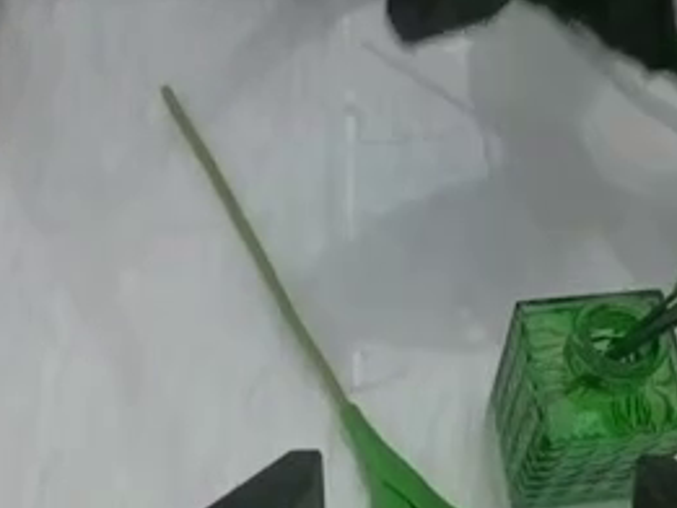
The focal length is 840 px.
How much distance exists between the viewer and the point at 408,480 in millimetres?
298

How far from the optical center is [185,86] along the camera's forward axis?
43.1cm

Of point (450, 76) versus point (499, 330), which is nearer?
point (499, 330)

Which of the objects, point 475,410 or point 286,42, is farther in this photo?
point 286,42

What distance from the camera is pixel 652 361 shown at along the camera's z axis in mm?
246

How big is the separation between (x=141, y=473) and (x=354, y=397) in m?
0.09

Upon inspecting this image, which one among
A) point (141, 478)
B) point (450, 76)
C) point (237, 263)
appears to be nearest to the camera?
point (141, 478)

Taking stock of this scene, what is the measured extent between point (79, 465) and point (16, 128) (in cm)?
17.9

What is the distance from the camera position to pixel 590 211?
37.5cm

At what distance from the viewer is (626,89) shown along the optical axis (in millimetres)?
416

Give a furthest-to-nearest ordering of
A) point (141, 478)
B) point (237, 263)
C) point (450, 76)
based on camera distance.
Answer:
point (450, 76), point (237, 263), point (141, 478)

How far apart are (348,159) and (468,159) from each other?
56 millimetres

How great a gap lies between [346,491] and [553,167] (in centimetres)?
18.2

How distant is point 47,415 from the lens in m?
0.33

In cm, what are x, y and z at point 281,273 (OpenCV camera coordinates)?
(-2.4, 0.9, 36.5)

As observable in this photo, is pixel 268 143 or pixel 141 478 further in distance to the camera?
pixel 268 143

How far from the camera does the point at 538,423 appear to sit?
251mm

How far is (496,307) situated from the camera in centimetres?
35.0

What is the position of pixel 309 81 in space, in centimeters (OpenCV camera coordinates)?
(-1.3, -8.5, 42.9)

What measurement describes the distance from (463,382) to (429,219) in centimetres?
8.1

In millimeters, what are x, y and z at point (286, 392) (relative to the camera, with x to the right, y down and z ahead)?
(-20, 55, 332)

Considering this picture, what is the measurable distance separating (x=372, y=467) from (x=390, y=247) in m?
0.11

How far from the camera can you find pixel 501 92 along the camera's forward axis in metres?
0.42
